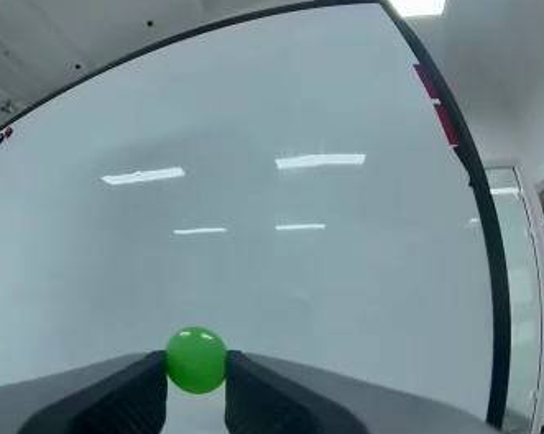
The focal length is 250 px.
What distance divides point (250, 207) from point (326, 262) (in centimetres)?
8.7

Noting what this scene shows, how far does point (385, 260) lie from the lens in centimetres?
21.9

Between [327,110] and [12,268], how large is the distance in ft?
1.704

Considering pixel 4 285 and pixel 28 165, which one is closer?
pixel 4 285

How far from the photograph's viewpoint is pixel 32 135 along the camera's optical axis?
0.354 meters

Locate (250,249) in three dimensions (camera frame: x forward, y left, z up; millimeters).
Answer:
(233, 19, -30)

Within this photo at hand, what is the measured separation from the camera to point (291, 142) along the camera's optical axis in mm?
265

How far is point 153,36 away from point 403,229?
110.68 inches

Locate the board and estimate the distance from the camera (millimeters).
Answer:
(295, 252), 228 millimeters

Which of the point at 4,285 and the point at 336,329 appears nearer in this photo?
the point at 336,329

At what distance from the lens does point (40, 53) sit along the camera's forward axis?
5.511 ft

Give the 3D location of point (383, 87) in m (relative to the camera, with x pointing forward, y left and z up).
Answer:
(0.277, -0.135, 0.146)

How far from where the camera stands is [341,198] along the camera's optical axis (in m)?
0.240

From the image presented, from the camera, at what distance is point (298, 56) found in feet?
1.006

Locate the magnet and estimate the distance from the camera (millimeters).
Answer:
(196,360), 101 millimeters

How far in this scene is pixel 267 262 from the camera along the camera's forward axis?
227 mm

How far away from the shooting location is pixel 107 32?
1796 mm

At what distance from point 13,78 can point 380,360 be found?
12.925 feet

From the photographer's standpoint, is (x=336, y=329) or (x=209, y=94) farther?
(x=209, y=94)
